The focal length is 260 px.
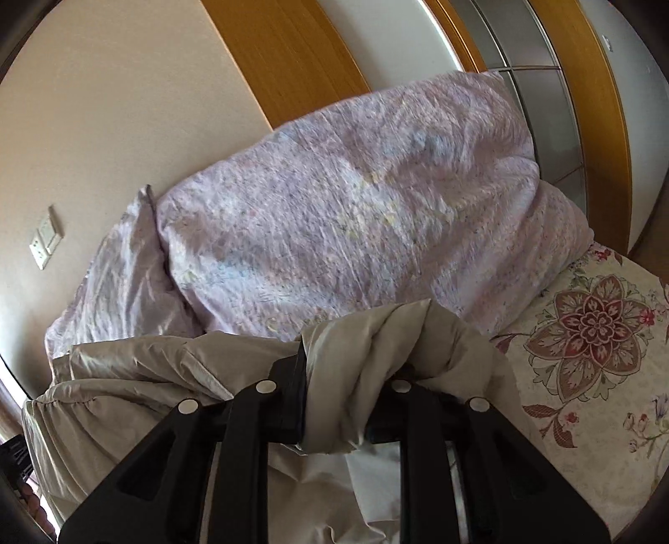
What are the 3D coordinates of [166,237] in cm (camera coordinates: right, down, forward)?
(-22.4, -4.5, 29.1)

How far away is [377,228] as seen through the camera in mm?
237

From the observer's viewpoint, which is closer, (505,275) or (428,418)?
(428,418)

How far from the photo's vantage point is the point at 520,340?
0.23 meters

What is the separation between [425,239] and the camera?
0.759 ft

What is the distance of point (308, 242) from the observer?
24.9 centimetres

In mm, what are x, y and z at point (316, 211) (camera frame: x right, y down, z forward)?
(-17, -59, 248)

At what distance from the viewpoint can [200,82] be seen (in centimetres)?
28.1

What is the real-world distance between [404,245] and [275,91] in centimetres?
29.1

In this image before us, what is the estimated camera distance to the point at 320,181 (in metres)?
0.25

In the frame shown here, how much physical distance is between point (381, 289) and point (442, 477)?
0.679 ft

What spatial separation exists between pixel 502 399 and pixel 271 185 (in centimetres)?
26.7

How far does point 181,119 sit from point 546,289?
0.59 metres

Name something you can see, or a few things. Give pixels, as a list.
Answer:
- wooden wardrobe (564, 84)

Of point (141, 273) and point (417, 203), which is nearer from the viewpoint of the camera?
point (417, 203)

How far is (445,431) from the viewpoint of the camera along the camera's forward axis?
0.198ft

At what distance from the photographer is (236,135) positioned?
332 mm

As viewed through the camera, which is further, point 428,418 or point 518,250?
point 518,250
